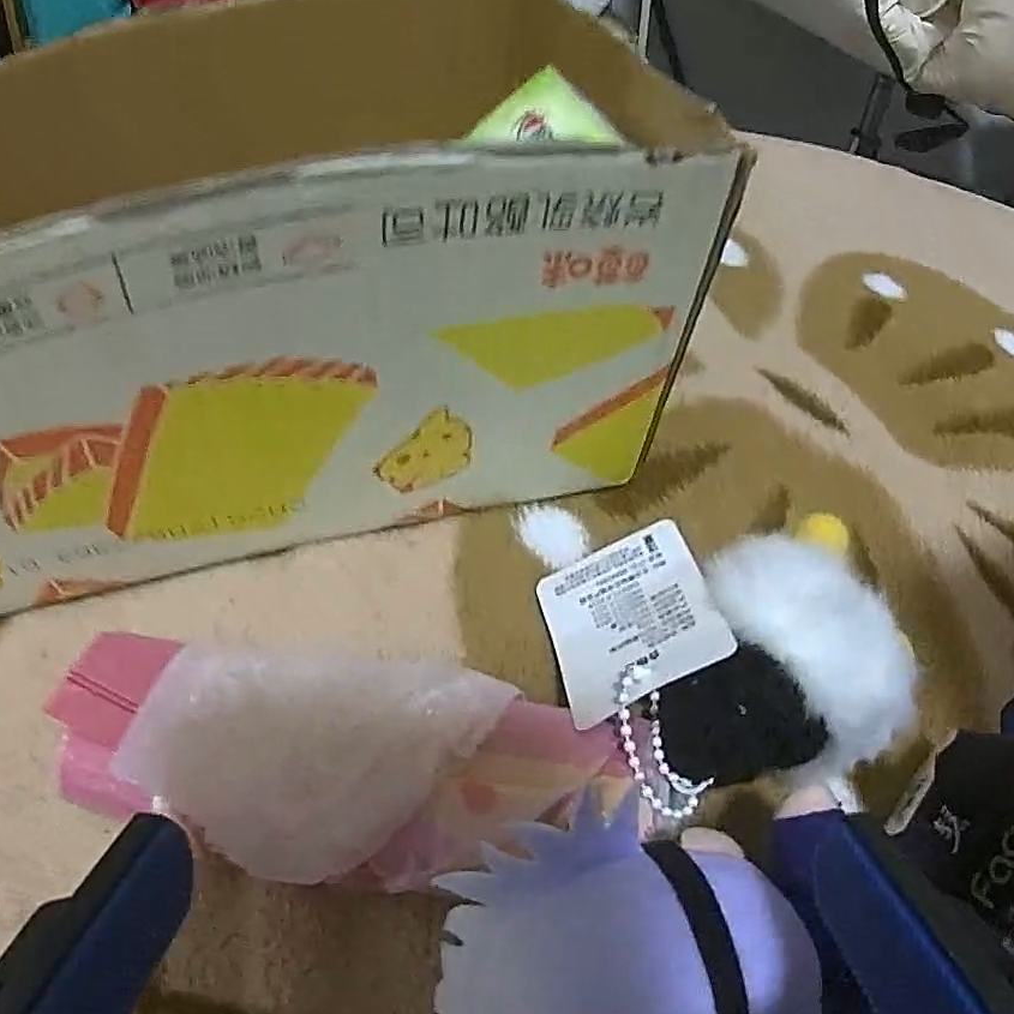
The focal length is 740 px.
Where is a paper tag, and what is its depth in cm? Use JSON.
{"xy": [631, 607], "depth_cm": 17.8}
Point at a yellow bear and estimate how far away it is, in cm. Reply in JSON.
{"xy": [438, 450], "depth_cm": 17.8}
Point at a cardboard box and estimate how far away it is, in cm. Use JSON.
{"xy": [185, 287], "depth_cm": 11.4}
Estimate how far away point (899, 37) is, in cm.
47.3
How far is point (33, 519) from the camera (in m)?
0.149
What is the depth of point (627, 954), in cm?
10.7
